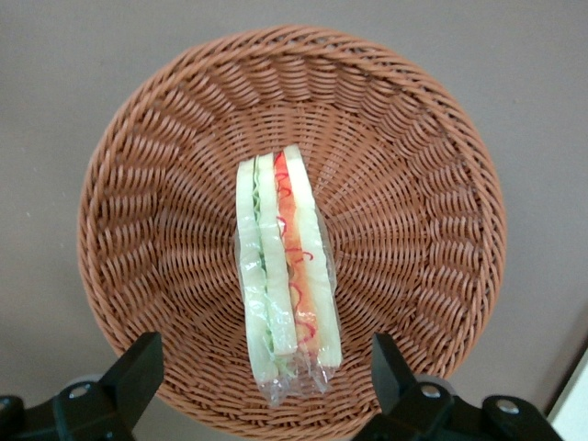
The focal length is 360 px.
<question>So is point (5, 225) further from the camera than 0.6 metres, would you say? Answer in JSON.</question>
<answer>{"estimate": false}</answer>
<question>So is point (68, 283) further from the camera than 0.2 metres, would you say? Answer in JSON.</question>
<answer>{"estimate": true}</answer>
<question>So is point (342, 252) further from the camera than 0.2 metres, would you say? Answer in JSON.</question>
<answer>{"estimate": true}</answer>
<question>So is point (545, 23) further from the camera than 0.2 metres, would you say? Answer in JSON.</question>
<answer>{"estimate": true}</answer>
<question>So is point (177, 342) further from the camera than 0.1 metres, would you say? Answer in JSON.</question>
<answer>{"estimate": true}</answer>
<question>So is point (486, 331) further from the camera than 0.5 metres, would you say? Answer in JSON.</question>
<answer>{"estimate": false}</answer>
